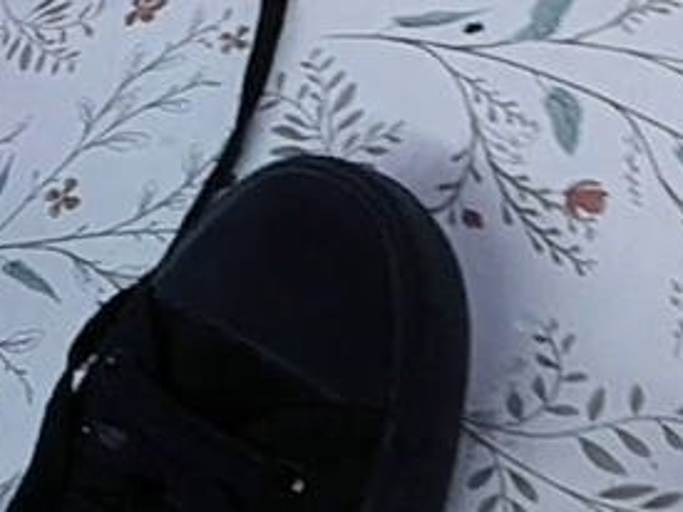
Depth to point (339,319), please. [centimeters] roughly 17.3 centimeters
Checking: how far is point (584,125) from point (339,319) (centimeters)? roughly 9.8 centimeters
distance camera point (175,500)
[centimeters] roughly 16.1 centimeters
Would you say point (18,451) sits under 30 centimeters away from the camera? yes
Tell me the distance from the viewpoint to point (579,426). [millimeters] roughly 190 millimeters
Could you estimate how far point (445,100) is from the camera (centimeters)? roughly 24.1 centimeters
